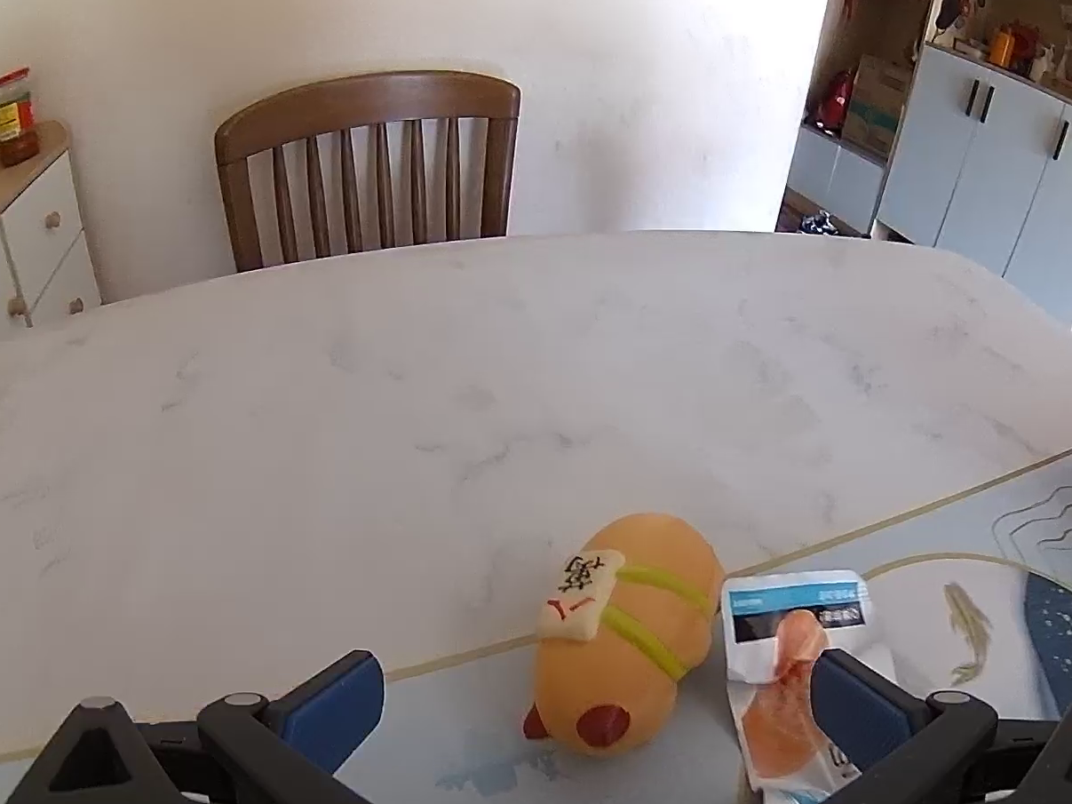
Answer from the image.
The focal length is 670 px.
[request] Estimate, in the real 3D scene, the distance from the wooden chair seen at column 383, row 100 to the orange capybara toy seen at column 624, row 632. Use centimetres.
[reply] 90 centimetres
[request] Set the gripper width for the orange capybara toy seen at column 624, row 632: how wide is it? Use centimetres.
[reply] 5 centimetres
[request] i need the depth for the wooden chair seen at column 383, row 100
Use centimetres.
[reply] 78 centimetres
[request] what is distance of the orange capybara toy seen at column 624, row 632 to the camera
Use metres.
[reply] 0.17 metres
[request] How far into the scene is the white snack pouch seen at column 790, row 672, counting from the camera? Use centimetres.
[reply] 20 centimetres
